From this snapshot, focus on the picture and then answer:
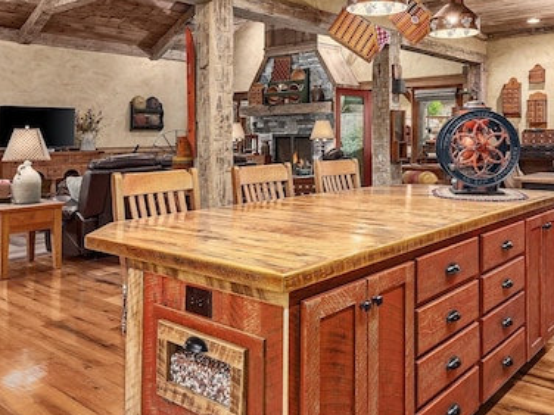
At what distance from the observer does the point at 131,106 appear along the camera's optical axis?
1092 cm

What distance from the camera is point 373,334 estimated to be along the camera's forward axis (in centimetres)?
158

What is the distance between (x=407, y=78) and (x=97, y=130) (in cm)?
577

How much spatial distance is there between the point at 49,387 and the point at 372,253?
6.16 ft

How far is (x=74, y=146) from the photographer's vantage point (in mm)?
9908

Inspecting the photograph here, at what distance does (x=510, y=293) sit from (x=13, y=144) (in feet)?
13.9

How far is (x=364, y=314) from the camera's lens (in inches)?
60.7

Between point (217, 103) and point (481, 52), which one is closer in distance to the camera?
point (217, 103)

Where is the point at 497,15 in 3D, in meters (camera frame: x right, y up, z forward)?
(2.88, 2.51, 7.00)

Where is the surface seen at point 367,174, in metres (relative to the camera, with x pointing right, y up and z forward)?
(1.54, 0.57, 9.40)

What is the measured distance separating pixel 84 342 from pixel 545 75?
7.40 metres

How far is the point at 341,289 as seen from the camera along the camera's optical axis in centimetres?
146

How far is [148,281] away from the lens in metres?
1.64

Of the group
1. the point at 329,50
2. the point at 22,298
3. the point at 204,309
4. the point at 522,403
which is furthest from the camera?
the point at 329,50

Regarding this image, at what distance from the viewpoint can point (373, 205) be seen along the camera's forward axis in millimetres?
2554

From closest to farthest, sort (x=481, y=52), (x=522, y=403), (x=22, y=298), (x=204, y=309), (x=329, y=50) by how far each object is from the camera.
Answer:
(x=204, y=309)
(x=522, y=403)
(x=22, y=298)
(x=481, y=52)
(x=329, y=50)

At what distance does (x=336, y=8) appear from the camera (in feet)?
18.7

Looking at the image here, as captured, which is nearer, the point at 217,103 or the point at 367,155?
the point at 217,103

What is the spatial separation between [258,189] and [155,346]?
4.87 ft

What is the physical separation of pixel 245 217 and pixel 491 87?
752cm

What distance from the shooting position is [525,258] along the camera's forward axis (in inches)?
100

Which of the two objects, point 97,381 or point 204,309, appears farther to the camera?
point 97,381

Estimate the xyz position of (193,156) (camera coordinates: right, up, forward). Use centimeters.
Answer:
(-66, 41, 452)
